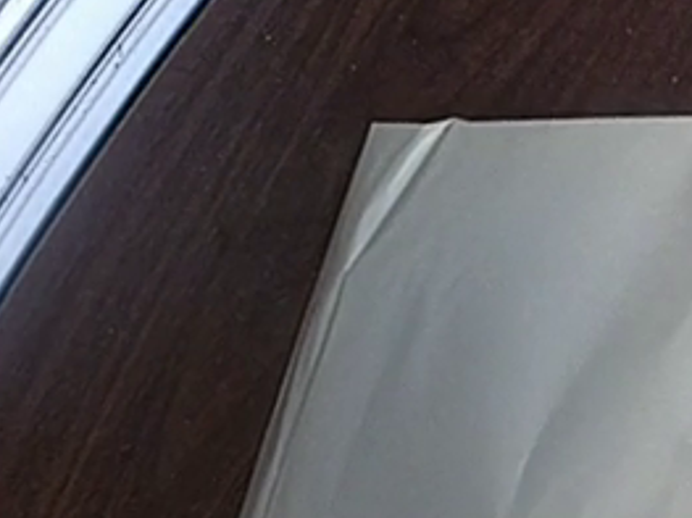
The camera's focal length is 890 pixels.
In this picture, how far from the camera is point (103,314)? Roughly is fine. Tell me briefly.

Depth: 32 cm.

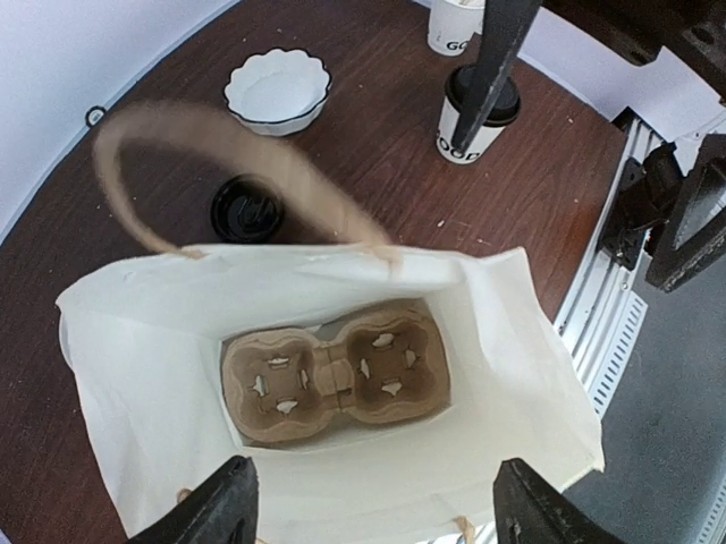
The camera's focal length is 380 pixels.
In this picture, how far from the camera is point (305,411)? Roughly is fine. Tell me briefly.

Depth: 37 cm.

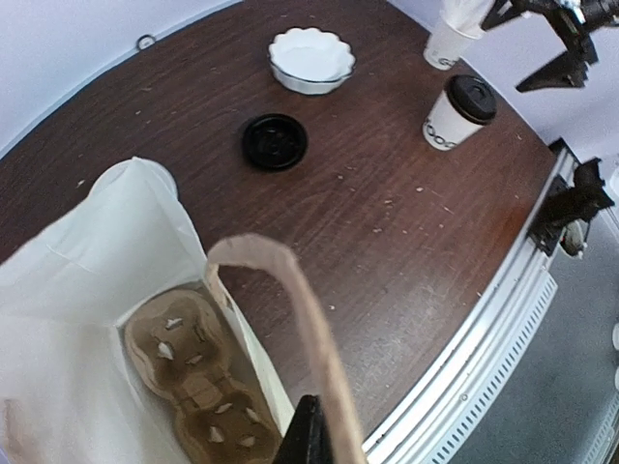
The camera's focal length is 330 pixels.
In this picture, how far from the camera is point (427,413)? Roughly is fine. Tell me briefly.

Depth: 39 cm.

